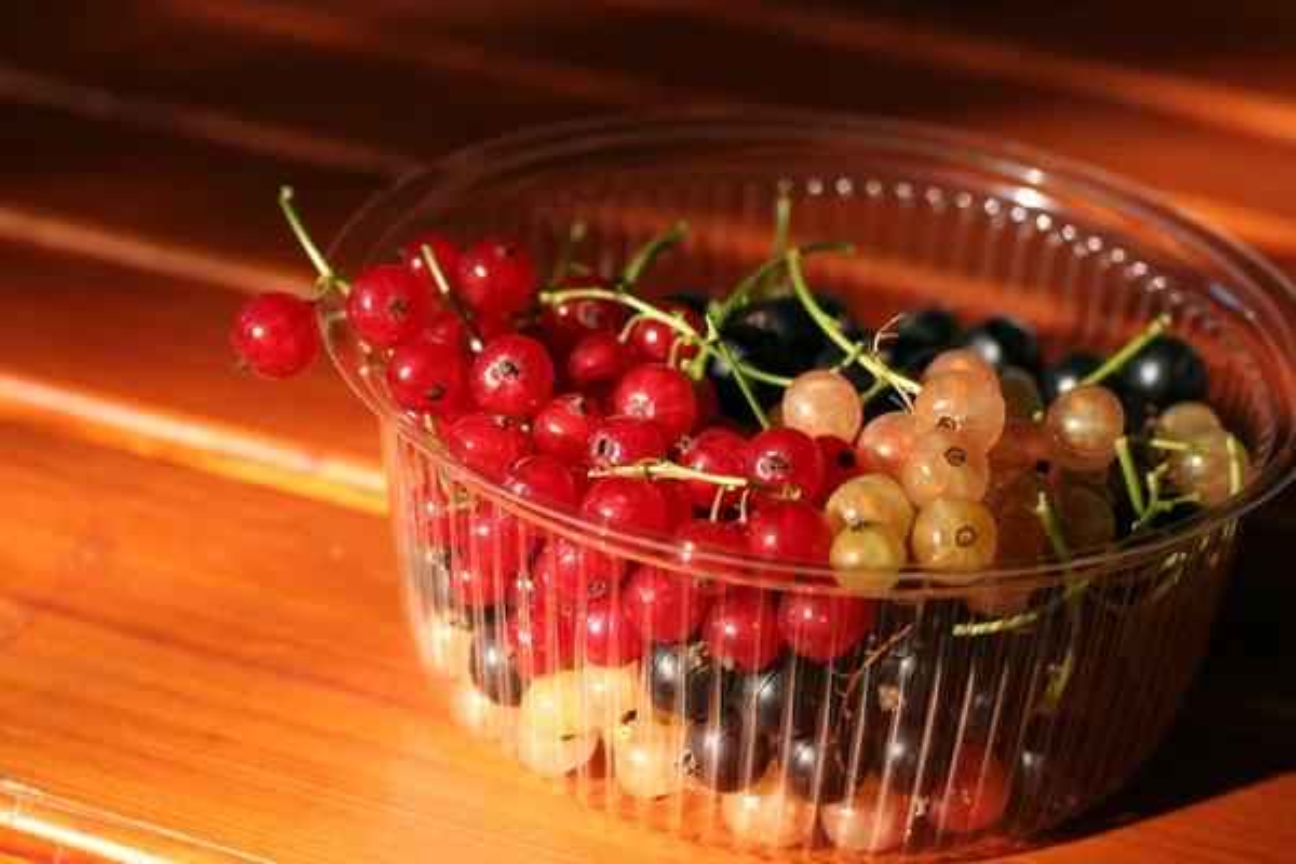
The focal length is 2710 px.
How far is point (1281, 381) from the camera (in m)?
0.342
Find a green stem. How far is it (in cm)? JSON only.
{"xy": [772, 268], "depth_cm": 34.0}
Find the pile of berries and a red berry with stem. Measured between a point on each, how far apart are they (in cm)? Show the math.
Pile of berries: at (761, 493), depth ~ 29.7 cm
Red berry with stem: at (824, 623), depth ~ 28.4 cm
Difference in the image plane ~ 1.5 cm
Depth difference = 29.7 - 28.4 = 1.3 cm
Straight-line distance = sqrt(difference in the image plane**2 + depth difference**2) = sqrt(1.5**2 + 1.3**2) = 2.0 cm
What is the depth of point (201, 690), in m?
0.330
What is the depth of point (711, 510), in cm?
30.0
